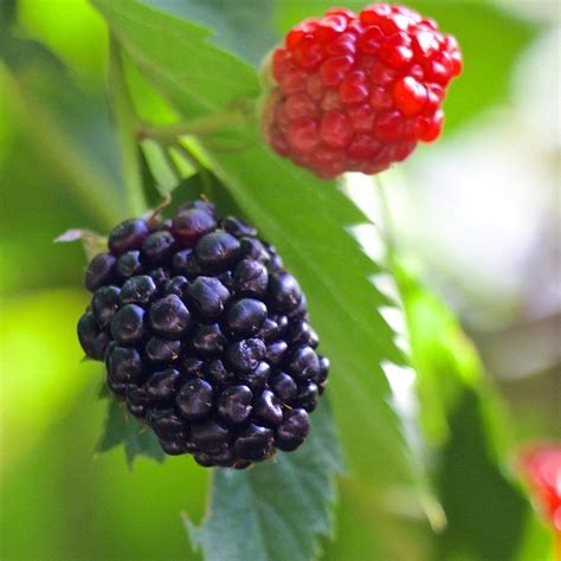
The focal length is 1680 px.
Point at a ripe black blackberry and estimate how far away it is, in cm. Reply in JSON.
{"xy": [204, 337], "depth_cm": 13.2}
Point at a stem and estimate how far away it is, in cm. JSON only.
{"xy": [126, 130], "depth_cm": 15.3}
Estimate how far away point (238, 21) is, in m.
0.167
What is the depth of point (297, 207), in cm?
15.1
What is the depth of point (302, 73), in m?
0.142
